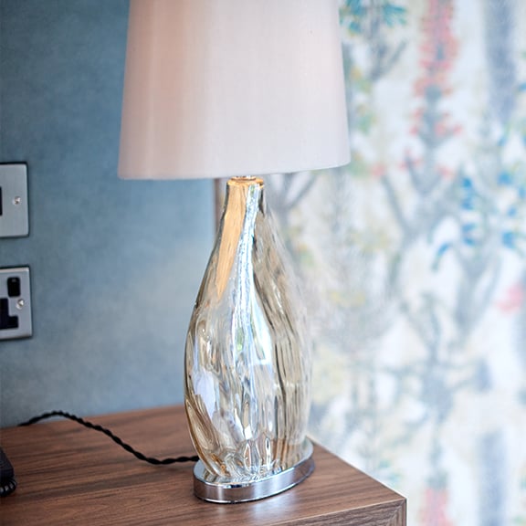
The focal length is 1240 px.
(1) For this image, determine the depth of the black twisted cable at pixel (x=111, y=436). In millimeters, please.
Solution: The depth is 1435 mm.
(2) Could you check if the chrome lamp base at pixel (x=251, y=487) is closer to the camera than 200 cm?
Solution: Yes
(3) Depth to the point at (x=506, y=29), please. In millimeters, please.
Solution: 1712 mm.
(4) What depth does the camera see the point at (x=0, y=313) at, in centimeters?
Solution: The depth is 150.4 cm.
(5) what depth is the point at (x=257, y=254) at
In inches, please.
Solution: It's roughly 51.0 in from the lens.
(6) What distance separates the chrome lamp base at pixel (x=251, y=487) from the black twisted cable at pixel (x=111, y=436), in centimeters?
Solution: roughly 23.0 cm
